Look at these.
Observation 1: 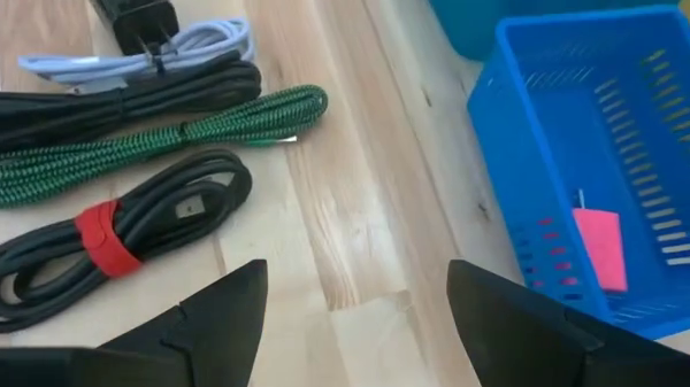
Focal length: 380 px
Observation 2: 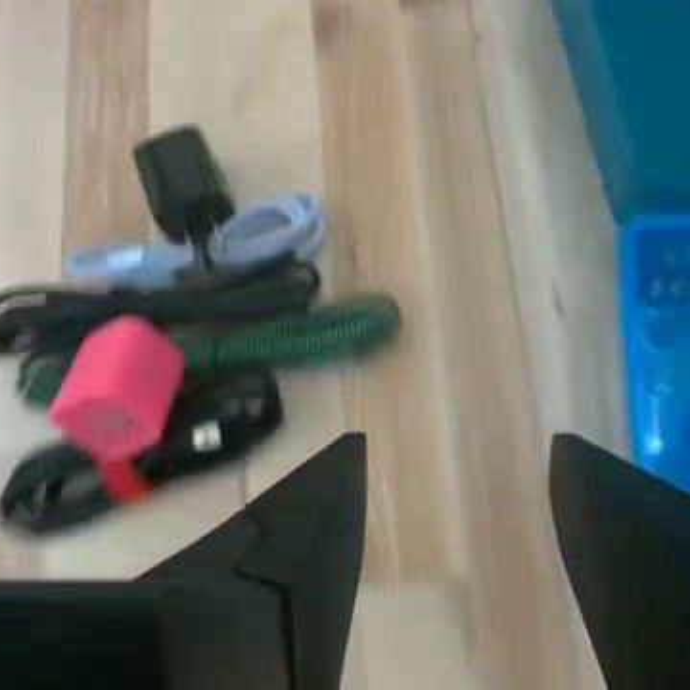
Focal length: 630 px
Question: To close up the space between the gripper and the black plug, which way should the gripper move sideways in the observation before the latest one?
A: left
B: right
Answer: A

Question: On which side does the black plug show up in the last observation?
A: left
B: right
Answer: A

